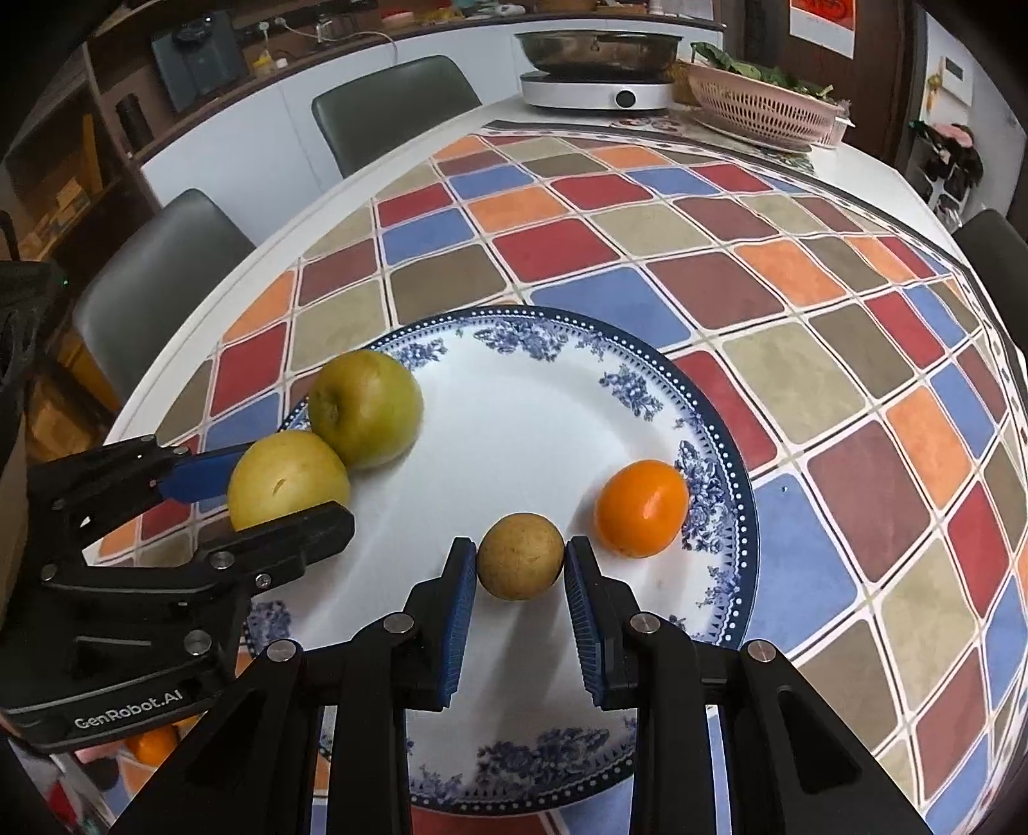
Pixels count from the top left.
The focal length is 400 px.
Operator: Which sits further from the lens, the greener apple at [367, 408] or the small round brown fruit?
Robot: greener apple
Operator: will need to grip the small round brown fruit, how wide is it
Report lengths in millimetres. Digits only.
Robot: 25
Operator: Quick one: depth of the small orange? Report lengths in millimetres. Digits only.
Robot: 120
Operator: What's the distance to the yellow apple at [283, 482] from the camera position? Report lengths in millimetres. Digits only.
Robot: 115
